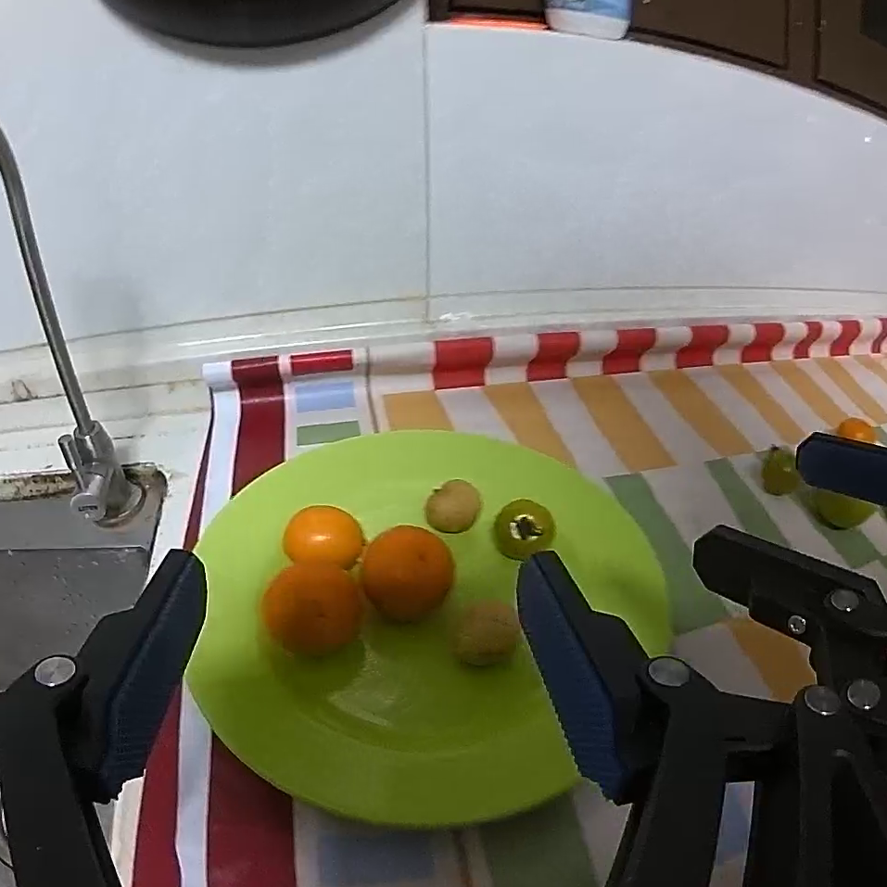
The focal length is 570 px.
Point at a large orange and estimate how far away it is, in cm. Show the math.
Position in the image: (406, 563)
Edge pixels: (368, 597), (446, 545)
Apparent size = sqrt((446 - 368)^2 + (597 - 545)^2) = 94 px
True size ≈ 4.0 cm
Depth = focal length * true size / apparent size = 570 * 4.0 / 94 = 24.3 cm
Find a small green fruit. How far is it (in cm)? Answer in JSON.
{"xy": [777, 475], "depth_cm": 28.4}
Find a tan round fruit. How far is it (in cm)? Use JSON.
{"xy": [488, 630], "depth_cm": 21.1}
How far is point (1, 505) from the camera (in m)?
0.339
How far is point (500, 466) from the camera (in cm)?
30.8
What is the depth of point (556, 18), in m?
0.305
